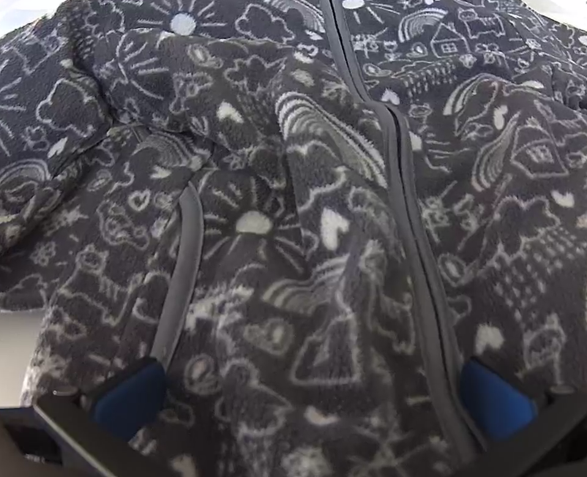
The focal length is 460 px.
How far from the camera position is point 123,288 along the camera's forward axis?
167 millimetres

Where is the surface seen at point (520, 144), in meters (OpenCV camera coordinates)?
(0.103, -0.044, 0.188)

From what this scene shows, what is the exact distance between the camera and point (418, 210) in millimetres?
187

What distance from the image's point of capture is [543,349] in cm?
13.1

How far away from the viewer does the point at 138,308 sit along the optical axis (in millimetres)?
161

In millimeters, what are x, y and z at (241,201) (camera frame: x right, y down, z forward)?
(-22, -16, 193)

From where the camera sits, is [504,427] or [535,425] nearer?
[535,425]

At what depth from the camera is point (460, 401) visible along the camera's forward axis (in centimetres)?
12.3

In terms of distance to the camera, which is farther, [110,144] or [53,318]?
[110,144]

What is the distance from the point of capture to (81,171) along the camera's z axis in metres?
0.221

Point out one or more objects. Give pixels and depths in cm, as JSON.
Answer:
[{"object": "dark grey fleece jacket", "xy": [303, 178], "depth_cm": 16.8}]

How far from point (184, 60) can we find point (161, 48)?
1.7 centimetres

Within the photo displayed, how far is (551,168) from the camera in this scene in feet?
0.557

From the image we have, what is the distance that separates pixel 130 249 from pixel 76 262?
0.078 feet

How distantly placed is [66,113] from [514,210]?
21.7cm

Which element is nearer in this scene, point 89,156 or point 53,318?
point 53,318

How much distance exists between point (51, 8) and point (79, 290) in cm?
64.2

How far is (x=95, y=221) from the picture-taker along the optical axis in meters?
0.188
